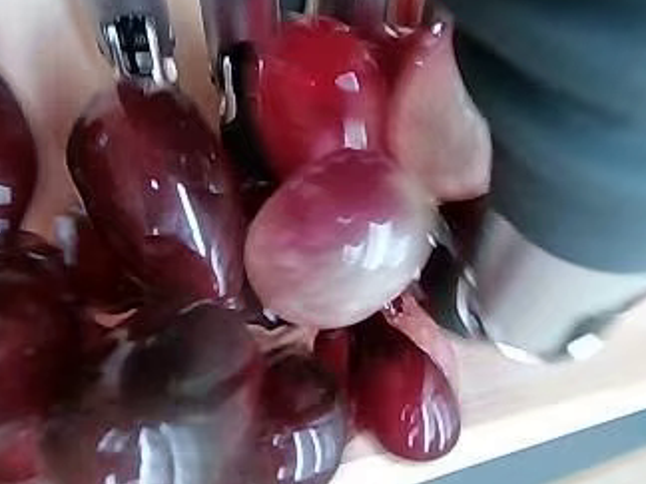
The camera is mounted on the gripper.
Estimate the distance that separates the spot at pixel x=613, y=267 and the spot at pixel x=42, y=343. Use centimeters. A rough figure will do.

~8 cm

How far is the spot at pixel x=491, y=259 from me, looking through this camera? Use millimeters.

About 90 mm.

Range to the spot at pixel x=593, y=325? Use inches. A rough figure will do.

4 in from the camera.

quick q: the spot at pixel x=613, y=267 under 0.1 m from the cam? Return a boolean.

True

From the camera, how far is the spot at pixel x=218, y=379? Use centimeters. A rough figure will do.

9 cm, roughly.

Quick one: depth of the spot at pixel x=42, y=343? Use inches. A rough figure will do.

Estimated at 3 in.

